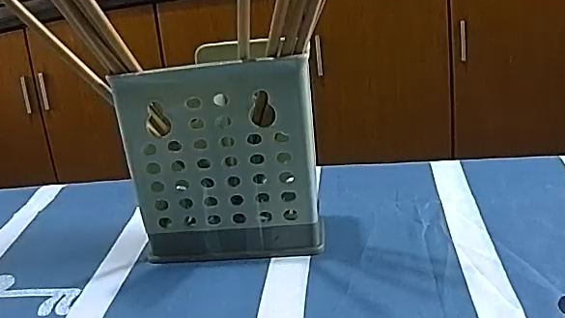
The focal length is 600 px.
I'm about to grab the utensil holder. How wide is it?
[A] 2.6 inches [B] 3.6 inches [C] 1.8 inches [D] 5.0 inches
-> D
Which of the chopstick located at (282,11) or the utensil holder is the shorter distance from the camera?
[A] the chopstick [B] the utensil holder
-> A
